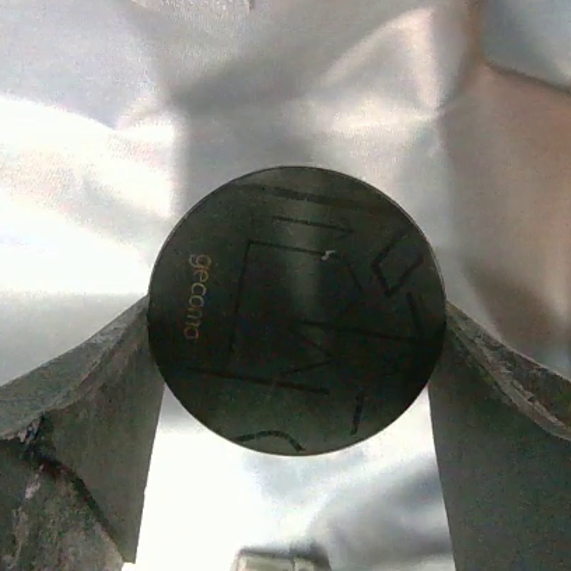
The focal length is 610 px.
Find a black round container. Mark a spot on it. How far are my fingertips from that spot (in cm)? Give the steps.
Where the fingertips would meet: pixel (299, 311), depth ~ 14.9 cm
Black round container: pixel (294, 305), depth ~ 12.2 cm
Ahead = object depth - fingertip depth = 12.2 - 14.9 = -2.7 cm
Right of the fingertips ~ -0.1 cm
Down from the fingertips ~ -0.4 cm
Distance = sqrt(ahead**2 + right**2 + down**2) = sqrt((-2.7)**2 + (-0.1)**2 + (-0.4)**2) = 2.7 cm
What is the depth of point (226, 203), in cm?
12.1
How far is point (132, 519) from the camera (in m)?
0.112
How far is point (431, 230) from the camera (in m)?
0.194
